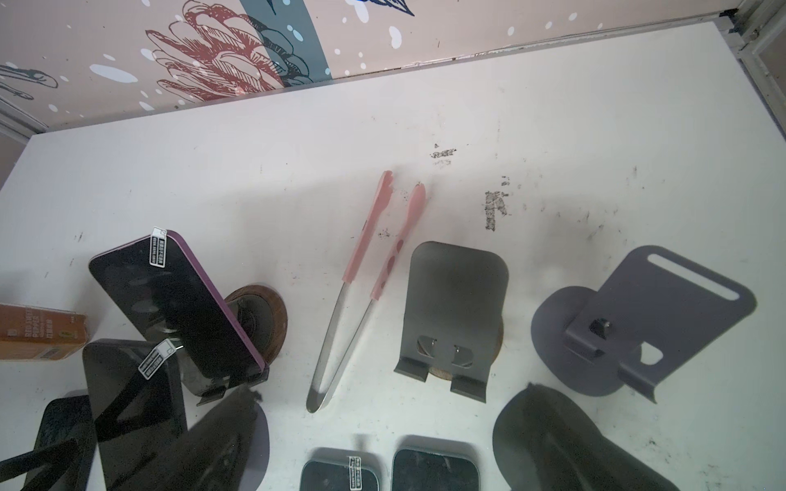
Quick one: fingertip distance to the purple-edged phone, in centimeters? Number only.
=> 21.6
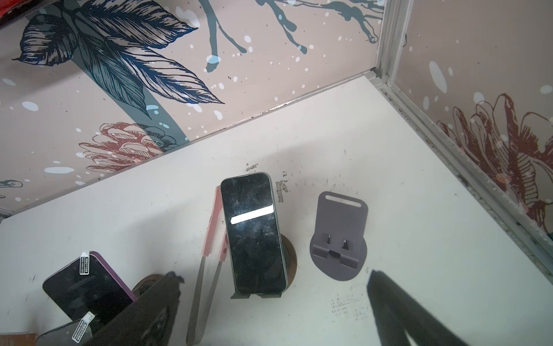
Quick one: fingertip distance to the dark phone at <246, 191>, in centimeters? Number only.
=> 16.5
